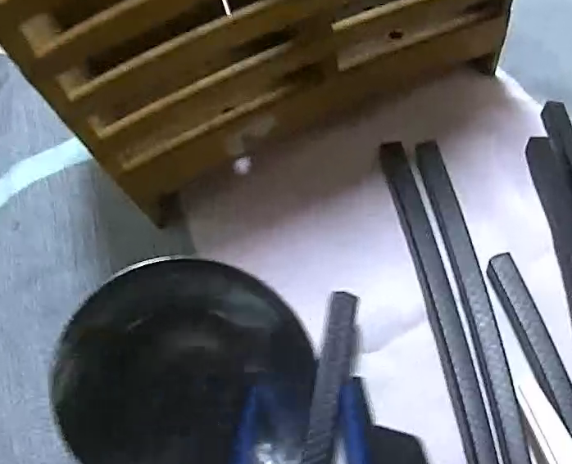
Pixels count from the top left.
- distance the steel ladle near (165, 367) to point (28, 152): 12.3 cm.
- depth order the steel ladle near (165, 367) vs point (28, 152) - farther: Point (28, 152).
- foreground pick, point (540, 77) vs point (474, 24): Point (474, 24).
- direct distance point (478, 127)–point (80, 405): 13.9 cm.
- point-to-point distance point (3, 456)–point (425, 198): 15.1 cm.
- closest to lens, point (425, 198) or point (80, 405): Point (80, 405).
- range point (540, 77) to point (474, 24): 4.4 cm.
